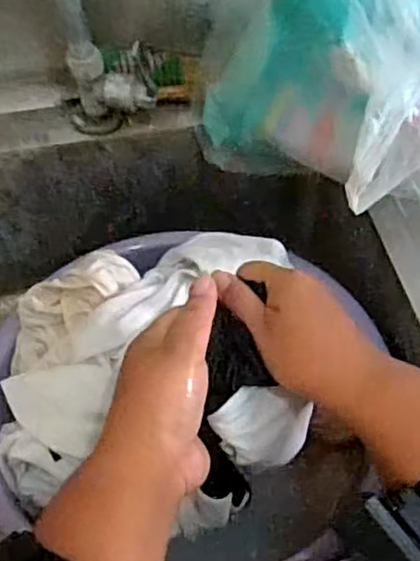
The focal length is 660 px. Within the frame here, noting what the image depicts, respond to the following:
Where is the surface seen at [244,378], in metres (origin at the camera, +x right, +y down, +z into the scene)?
(0.021, 0.060, 0.394)

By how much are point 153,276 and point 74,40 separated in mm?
196

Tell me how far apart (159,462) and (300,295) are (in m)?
0.137

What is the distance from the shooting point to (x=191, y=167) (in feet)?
2.158

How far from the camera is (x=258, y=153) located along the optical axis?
0.598 m

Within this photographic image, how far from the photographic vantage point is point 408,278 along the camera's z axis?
513 mm

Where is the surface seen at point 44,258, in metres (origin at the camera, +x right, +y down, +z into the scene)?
(-0.171, -0.018, 0.709)

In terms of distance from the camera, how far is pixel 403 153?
49.8 centimetres

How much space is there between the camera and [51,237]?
2.269 ft

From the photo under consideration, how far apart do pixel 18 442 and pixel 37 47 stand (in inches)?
14.33

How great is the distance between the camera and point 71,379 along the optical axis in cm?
48.8

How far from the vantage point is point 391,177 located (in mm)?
514

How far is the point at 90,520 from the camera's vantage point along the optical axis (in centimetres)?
31.5

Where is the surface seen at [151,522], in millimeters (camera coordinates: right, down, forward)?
(-31, 128, 334)

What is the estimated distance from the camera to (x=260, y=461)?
41.2 cm

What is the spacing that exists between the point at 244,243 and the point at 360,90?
0.172 metres
